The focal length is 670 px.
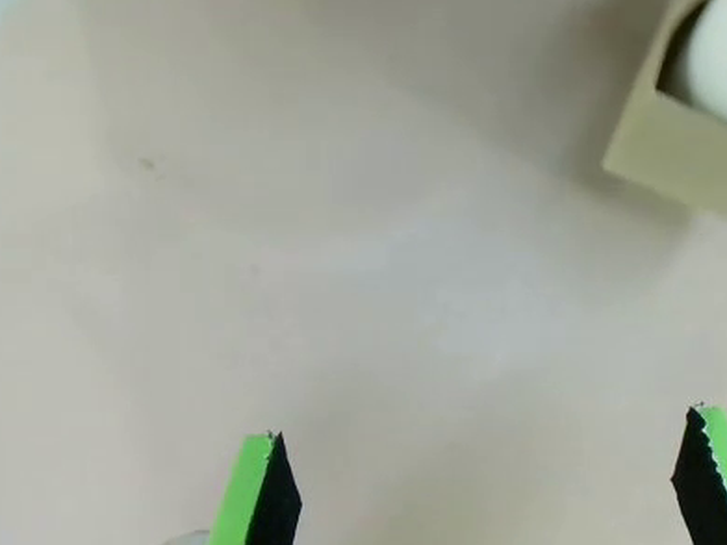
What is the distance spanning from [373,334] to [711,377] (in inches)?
8.27

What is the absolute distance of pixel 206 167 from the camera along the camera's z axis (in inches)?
15.61

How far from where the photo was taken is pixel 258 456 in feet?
0.434

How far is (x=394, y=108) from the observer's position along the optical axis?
39.4 cm

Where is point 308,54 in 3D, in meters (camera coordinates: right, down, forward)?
(-0.036, -0.134, 0.400)

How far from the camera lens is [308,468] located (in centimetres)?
38.1

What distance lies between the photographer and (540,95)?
39.1 centimetres

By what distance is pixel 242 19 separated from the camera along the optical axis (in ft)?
1.325

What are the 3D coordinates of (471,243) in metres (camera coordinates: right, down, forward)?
(0.063, -0.017, 0.386)

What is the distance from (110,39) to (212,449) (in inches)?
10.58

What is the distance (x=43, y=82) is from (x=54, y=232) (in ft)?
0.339

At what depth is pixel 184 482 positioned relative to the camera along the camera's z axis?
383 mm

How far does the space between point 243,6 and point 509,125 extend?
0.606ft

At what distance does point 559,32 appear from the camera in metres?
0.393

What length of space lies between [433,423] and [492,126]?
179mm

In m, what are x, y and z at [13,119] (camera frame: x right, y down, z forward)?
(-0.239, -0.101, 0.406)

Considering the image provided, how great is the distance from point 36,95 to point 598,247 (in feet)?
1.235

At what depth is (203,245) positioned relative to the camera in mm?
394
